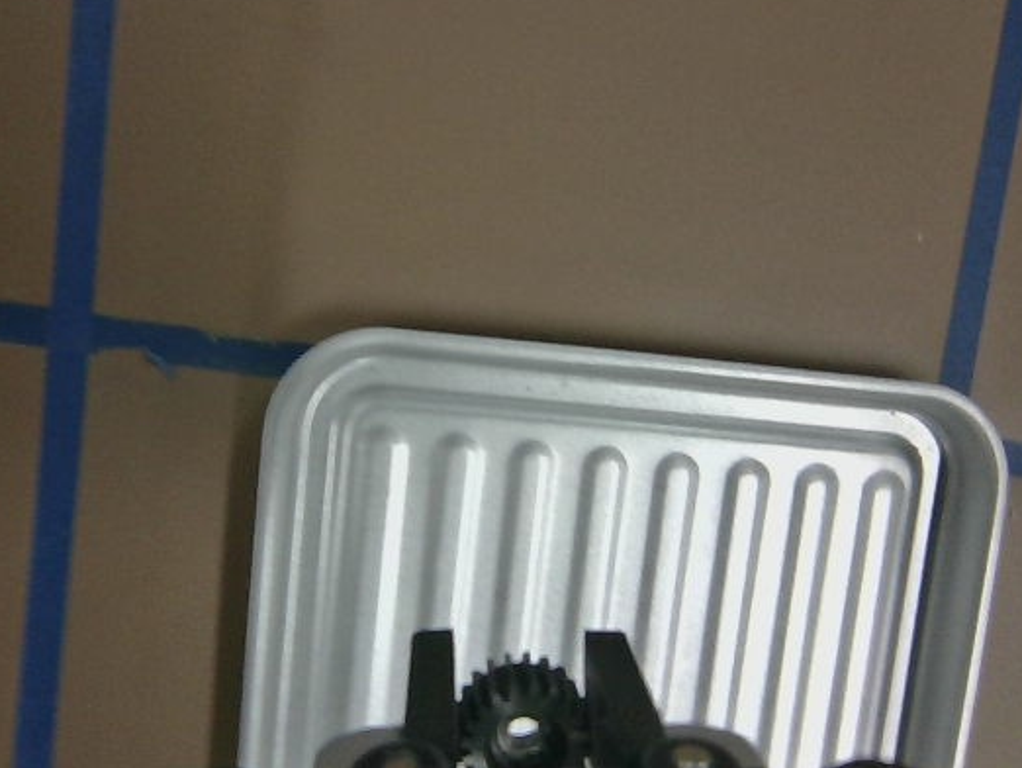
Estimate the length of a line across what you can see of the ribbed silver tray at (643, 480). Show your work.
Actual size ≈ 19.8 cm
Edges: (256, 552), (986, 611)
Apparent size = √((986 - 256)² + (611 - 552)²) = 732 px
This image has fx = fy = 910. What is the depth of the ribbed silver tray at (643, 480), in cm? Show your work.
Depth = focal length × actual size / apparent size = 910 × 19.8 / 732 = 24.6 cm
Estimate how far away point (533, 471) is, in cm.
23.9
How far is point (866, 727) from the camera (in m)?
0.258
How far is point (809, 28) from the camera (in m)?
0.236
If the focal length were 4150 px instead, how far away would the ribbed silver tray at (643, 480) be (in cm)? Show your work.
Depth = focal length × actual size / apparent size = 4150 × 19.8 / 732 = 112.3 cm
